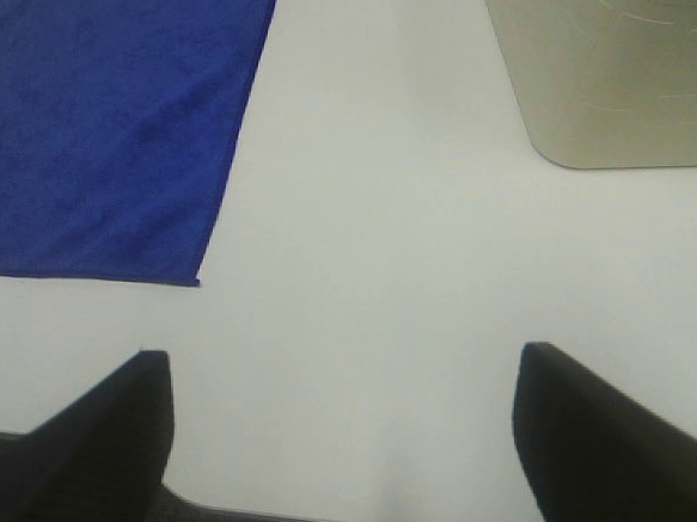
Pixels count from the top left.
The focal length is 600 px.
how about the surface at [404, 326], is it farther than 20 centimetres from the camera Yes.
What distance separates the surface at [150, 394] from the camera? 10.6 centimetres.
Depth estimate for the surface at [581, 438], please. 9.5 centimetres.
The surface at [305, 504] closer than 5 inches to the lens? No.
